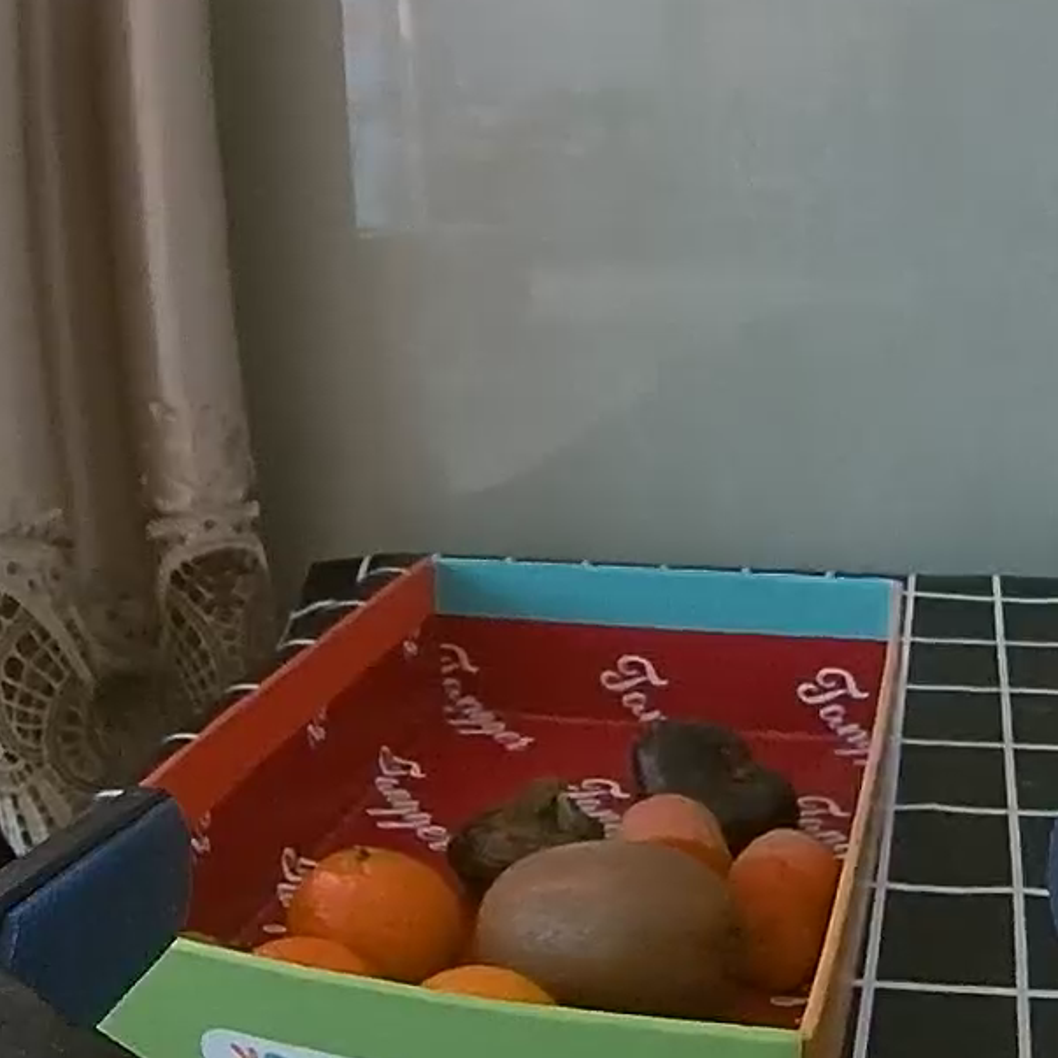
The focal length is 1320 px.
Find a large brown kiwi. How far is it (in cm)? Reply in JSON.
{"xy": [611, 925], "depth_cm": 27.0}
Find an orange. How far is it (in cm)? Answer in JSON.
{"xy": [397, 909], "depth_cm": 28.2}
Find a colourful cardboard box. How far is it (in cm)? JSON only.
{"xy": [474, 679], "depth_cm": 46.1}
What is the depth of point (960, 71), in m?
0.57
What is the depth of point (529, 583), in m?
0.45
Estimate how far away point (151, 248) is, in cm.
61.2
